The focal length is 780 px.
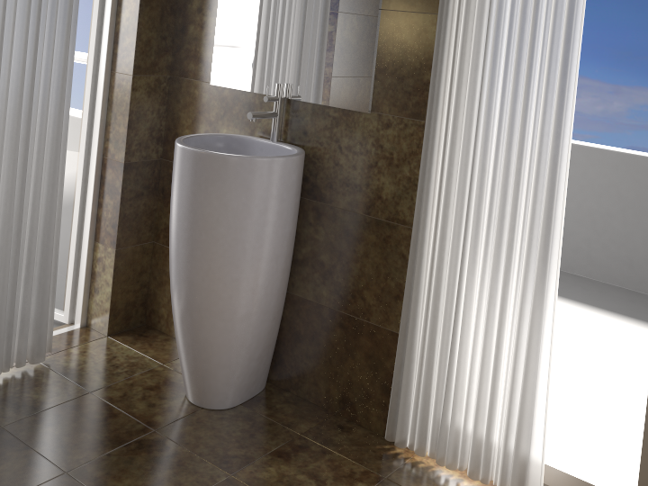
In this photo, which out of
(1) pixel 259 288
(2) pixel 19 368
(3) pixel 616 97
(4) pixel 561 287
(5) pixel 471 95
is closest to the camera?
(5) pixel 471 95

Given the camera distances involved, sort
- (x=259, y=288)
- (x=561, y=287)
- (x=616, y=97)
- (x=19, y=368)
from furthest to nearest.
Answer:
(x=616, y=97)
(x=561, y=287)
(x=19, y=368)
(x=259, y=288)

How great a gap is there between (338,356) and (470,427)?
52 centimetres

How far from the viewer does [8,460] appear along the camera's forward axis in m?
2.50

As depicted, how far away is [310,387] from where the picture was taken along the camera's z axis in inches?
119

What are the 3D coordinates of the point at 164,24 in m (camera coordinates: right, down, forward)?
(-0.67, -0.89, 3.13)

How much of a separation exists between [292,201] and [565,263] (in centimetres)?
284

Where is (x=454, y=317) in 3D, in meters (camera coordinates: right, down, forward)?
(0.41, 0.22, 2.56)

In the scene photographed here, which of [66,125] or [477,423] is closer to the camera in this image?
[477,423]

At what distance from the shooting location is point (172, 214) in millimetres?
2732

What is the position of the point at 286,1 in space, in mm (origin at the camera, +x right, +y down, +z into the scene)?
(-140, -886, 2801)

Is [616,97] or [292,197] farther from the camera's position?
[616,97]

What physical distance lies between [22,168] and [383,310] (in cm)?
135

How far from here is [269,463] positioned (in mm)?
2639

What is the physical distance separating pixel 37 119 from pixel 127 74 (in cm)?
46

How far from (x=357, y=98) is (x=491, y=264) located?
711 millimetres

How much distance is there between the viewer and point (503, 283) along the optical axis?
2457mm

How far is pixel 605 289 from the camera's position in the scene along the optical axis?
480cm

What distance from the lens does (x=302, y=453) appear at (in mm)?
2718

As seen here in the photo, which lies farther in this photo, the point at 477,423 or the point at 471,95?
the point at 477,423

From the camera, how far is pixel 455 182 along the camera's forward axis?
252 cm

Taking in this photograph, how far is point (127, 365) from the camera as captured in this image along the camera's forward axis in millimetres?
3148

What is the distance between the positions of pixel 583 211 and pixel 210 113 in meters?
2.74
